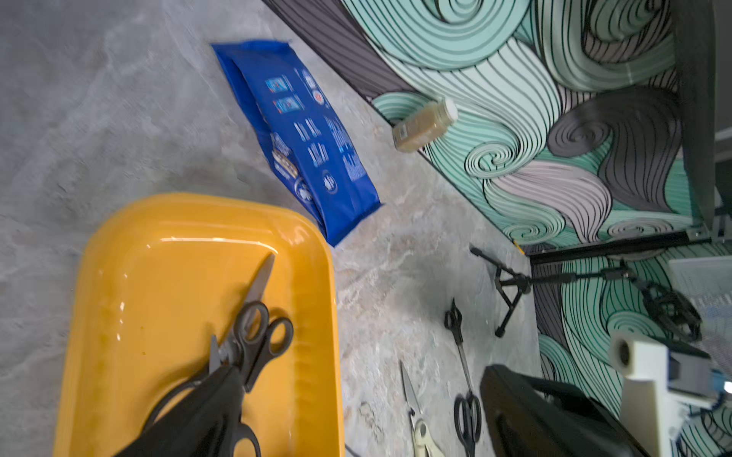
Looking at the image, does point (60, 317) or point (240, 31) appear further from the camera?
point (240, 31)

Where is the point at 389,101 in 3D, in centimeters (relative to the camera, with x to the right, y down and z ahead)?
(5.1, -22.7, 47.0)

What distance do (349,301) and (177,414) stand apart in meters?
0.262

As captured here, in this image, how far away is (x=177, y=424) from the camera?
0.066m

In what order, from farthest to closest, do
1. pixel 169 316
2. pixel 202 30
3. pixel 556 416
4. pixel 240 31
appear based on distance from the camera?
pixel 240 31
pixel 202 30
pixel 169 316
pixel 556 416

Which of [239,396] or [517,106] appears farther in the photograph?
[517,106]

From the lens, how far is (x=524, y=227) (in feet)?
2.508

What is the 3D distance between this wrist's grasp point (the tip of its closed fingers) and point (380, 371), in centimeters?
27.1

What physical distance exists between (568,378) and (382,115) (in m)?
0.835

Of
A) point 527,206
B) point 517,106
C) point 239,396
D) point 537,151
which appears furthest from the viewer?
point 527,206

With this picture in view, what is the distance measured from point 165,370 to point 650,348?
1.243 ft

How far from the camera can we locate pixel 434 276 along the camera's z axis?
1.522 ft

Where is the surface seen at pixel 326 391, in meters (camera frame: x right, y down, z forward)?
(-0.030, 0.131, 0.226)

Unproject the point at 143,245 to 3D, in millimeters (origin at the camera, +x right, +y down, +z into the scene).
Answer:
(-167, 8, 197)

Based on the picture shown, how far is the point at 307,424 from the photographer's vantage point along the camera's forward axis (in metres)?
0.237

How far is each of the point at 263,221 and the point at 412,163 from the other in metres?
0.341

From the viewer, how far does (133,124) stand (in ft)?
0.712

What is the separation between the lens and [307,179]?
0.280 metres

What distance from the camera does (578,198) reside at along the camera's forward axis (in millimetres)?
626

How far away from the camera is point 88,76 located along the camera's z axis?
0.204m

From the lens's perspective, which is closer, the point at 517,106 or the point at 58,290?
the point at 58,290

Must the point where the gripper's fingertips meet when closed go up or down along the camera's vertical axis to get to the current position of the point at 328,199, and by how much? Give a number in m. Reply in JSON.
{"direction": "up", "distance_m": 0.088}

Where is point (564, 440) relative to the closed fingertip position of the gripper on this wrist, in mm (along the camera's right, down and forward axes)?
(48, -5, -35)

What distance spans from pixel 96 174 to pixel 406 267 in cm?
36.8

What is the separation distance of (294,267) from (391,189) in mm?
227

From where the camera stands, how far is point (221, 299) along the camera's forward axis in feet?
0.755

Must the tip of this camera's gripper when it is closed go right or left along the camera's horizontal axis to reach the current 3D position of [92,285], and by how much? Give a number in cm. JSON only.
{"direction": "left", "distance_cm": 15.5}
